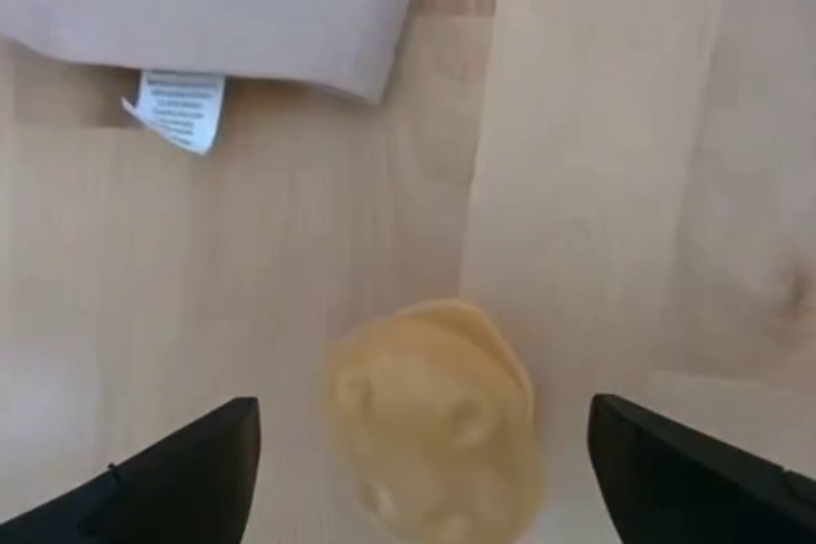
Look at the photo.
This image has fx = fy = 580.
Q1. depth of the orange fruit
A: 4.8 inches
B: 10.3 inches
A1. A

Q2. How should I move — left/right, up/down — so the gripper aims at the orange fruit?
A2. Right by 0.2 inches / down by 0.4 inches

